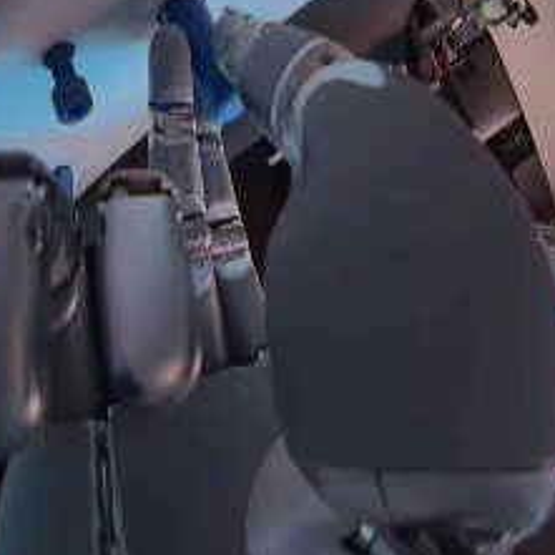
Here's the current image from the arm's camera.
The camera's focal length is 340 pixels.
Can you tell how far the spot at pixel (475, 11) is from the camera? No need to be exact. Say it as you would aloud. One hundred one centimetres.
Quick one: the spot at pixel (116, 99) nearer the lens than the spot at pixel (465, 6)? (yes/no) Yes.
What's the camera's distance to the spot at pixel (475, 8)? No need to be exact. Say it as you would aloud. Ninety-eight centimetres.
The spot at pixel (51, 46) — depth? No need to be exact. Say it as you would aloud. Nine centimetres.
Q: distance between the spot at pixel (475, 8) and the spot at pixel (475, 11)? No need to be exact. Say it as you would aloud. Three centimetres.
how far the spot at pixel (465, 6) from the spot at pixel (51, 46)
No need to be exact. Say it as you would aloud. One hundred forty-one centimetres.
